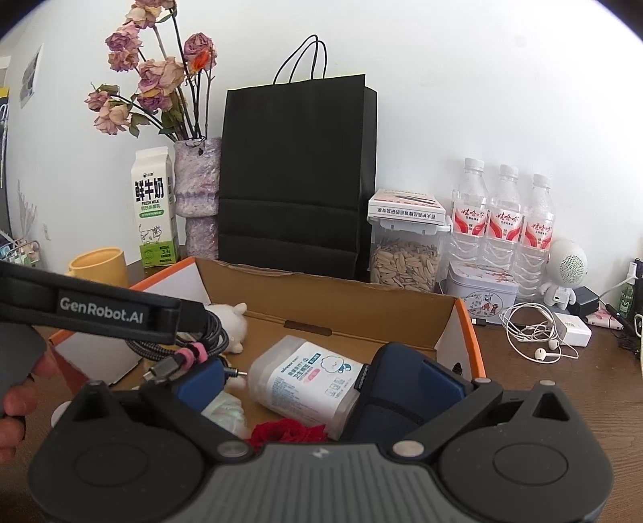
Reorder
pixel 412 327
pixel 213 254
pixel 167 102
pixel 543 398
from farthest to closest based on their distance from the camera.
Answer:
pixel 213 254 → pixel 167 102 → pixel 412 327 → pixel 543 398

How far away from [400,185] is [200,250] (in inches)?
15.32

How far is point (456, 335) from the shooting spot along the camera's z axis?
0.831 feet

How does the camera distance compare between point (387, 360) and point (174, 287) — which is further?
point (174, 287)

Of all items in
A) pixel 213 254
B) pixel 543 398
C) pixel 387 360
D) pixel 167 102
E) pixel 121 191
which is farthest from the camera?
pixel 121 191

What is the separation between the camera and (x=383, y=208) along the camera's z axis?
352 millimetres

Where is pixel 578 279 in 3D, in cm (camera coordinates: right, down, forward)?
(42.9, -1.9, 36.2)

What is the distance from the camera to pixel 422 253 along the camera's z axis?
402 mm

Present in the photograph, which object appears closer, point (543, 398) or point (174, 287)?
point (543, 398)

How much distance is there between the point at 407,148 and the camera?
45.0cm

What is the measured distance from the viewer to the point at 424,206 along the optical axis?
0.34 metres

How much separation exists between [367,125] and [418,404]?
36.8 centimetres

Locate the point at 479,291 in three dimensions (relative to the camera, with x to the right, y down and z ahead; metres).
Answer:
(0.216, 0.001, 0.371)

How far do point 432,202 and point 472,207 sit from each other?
91 millimetres

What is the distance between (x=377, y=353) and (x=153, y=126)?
77.0cm

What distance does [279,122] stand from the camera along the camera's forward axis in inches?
15.97

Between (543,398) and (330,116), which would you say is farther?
(330,116)

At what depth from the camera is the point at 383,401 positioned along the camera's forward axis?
0.588 ft

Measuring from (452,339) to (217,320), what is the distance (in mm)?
215

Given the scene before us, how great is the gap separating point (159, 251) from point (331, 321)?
0.39 m

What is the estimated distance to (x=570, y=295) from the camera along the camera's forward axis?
39.5 centimetres

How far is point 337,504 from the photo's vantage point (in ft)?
0.13

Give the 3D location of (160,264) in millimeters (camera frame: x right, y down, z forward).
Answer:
(-318, -52, 526)
